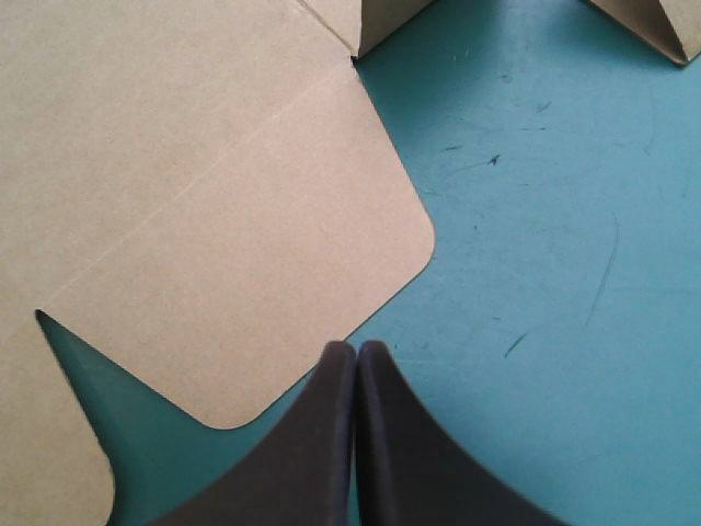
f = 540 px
From this vantage point, how far off is pixel (295,370)? -> 21.5 cm
Okay, pixel (159,295) versus pixel (686,461): which one's closer to the camera? -> pixel (686,461)
Compute the depth of pixel (576,389) in camera coordinates. -> 20.3 cm
What is the distance between the camera and pixel (576,370)? -> 20.5 cm
How far into the scene is pixel (685,143), counting from the camera? -> 22.7 cm
How distant is pixel (576,389) from pixel (686,461)? -> 4.2 cm
Pixel (547,226) — depth? -> 22.3 cm
Work out how far pixel (547,226) is from pixel (295,370). -> 11.8 cm
